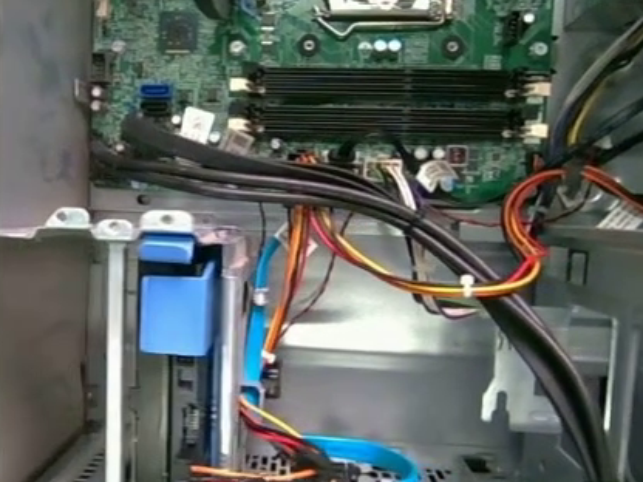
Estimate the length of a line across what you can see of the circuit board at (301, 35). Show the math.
Physical size ≈ 24.4 cm
Edges: (95, 28), (551, 45)
Size in pixels = sqrt((551 - 95)^2 + (45 - 28)^2) = 456 px
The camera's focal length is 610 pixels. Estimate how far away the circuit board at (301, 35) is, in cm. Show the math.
Distance from the camera = focal length * physical size / size in pixels = 610 * 24.4 / 456 = 32.6 cm
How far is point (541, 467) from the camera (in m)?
0.312
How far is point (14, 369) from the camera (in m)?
0.267
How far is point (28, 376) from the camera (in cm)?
28.2
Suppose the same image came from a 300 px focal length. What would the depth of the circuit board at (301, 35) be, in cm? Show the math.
Distance from the camera = focal length * physical size / size in pixels = 300 * 24.4 / 456 = 16.1 cm
